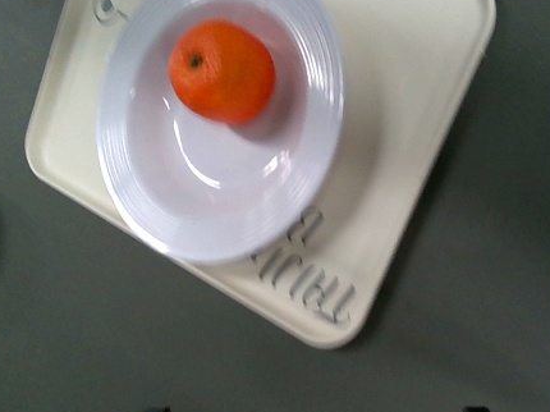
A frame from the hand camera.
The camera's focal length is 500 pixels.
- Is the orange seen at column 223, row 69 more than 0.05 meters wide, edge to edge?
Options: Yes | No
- Yes
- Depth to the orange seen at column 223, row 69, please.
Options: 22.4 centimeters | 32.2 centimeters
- 32.2 centimeters
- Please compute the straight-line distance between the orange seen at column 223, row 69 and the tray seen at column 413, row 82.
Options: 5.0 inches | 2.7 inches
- 5.0 inches
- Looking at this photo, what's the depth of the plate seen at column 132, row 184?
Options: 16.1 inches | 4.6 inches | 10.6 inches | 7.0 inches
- 16.1 inches
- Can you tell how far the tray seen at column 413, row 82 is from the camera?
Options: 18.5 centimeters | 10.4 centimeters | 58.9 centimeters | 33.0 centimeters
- 33.0 centimeters
